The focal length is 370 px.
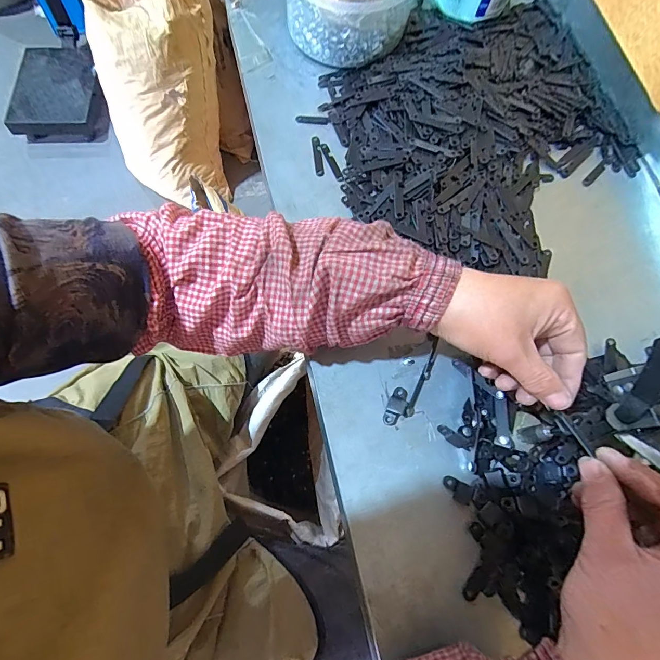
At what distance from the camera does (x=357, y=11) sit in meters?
0.427

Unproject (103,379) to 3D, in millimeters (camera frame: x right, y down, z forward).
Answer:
(-317, 70, 484)

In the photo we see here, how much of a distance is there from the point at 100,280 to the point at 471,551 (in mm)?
332

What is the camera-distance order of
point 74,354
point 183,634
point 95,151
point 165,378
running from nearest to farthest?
point 74,354 < point 183,634 < point 165,378 < point 95,151

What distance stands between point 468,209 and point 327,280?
0.673ft

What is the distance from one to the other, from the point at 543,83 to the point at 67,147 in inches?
63.84

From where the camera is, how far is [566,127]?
0.451m

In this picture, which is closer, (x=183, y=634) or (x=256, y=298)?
(x=256, y=298)

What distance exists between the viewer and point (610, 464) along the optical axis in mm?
245

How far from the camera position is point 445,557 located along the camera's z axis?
0.286 metres

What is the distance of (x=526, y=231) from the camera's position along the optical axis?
400 mm

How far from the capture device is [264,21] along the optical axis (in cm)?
49.4

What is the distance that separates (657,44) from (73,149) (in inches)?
74.34

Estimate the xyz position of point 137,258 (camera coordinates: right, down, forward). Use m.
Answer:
(-0.135, -0.049, 0.251)

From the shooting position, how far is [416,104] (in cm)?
43.4

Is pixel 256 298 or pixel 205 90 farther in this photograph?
pixel 205 90

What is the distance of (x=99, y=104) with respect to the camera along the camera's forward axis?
1.385 m

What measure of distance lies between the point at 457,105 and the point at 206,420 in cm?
50.2

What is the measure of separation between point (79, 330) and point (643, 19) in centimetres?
164.3

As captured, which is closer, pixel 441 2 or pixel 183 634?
pixel 183 634

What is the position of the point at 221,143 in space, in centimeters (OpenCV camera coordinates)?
(-40.3, -67.3, 138.3)

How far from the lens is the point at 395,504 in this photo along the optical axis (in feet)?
0.968

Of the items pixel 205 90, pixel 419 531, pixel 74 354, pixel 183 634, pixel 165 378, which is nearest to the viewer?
pixel 74 354
